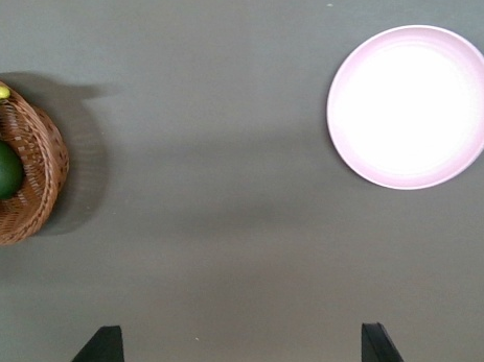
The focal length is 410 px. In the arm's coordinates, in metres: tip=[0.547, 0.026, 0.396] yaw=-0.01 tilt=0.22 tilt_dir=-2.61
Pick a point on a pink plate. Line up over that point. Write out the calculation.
Pink plate: at (413, 105)
Going straight down, the gripper lands at: (313, 162)
Offset right in the image ~ 0.122 m
Offset up in the image ~ 0.076 m
Image right, in the arm's axes = (cos(yaw), sin(yaw)) = (cos(-0.01), sin(-0.01)) = (1.000, -0.010)
Image up, in the arm's axes = (-sin(yaw), cos(yaw)) = (0.010, 1.000)
Move = offset right * image right + offset up * image up = 0.122 * (1.000, -0.010) + 0.076 * (0.010, 1.000) = (0.123, 0.075) m
New position = tip + move = (0.547, 0.026) + (0.123, 0.075) = (0.670, 0.101) m
Distance to move = sqrt(0.123**2 + 0.075**2) = 0.144 m
Already lined up (within 0.02 m)? 0.144 >= 0.02, so no
